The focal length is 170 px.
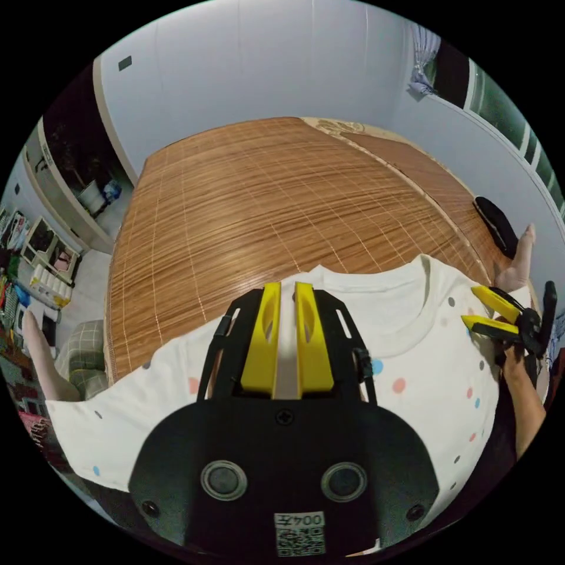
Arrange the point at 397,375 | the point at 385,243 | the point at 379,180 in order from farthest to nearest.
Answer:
the point at 379,180
the point at 385,243
the point at 397,375

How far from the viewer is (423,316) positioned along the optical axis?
0.212 metres

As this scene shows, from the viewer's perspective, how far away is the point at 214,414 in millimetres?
45

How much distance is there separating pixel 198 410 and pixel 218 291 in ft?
0.653

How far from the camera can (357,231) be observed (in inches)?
11.34

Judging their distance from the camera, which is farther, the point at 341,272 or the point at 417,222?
the point at 417,222

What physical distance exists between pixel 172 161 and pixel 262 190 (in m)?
0.510

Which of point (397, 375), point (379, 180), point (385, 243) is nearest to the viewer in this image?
point (397, 375)

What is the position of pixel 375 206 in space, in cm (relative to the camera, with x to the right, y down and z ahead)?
(20.4, -18.5, 32.5)

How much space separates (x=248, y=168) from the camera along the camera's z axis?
39.2cm

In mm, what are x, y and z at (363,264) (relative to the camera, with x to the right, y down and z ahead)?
(126, -38, 256)

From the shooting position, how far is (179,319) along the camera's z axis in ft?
0.686

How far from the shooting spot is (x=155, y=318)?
20.6cm

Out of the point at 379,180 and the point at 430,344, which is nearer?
the point at 430,344

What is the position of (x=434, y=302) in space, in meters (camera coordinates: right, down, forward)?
(0.253, 0.026, 0.218)

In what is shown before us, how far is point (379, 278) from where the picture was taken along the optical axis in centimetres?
23.6

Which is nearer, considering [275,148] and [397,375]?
[397,375]

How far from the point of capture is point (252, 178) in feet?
1.197

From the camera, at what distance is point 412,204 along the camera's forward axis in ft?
1.131

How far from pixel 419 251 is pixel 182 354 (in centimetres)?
45.1

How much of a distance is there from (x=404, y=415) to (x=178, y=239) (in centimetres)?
47.5

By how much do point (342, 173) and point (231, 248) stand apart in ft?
1.233

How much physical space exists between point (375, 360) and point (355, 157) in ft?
2.057
